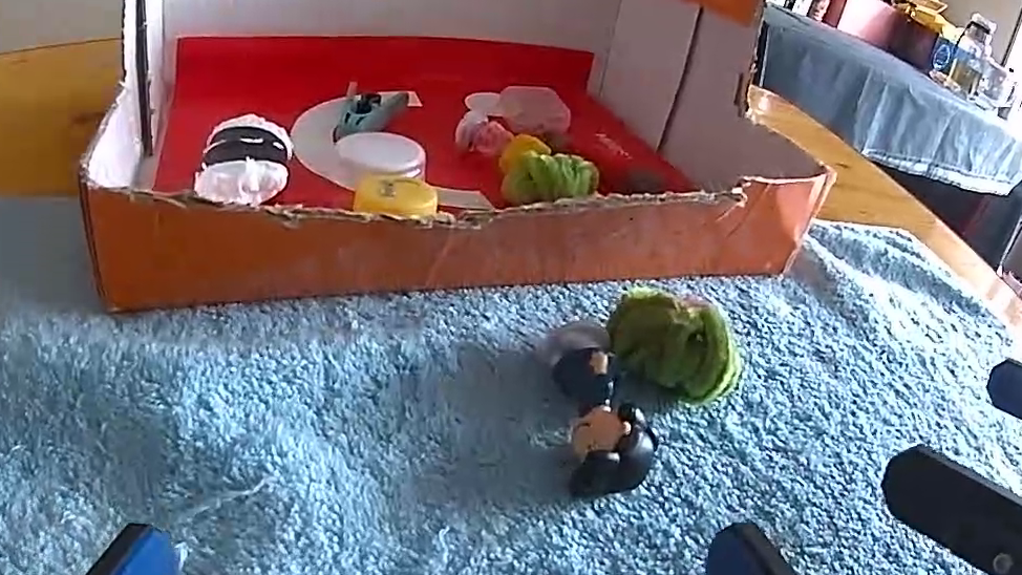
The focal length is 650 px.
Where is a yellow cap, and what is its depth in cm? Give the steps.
Location: (395, 195)
Edge pixels: (355, 192), (436, 199)
Span in the image = sqrt((436 - 355)^2 + (199 - 192)^2) = 81 px
True span: about 2.9 cm
Depth = focal length * true span / span in the image = 650 * 2.9 / 81 = 23.3 cm
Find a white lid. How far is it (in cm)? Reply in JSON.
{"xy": [365, 153], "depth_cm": 25.7}
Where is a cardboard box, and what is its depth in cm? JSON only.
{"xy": [668, 29], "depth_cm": 31.9}
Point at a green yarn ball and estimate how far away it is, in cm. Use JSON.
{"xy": [675, 342], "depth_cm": 17.8}
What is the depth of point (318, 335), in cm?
19.3
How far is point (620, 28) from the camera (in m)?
0.363
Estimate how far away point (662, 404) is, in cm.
19.1
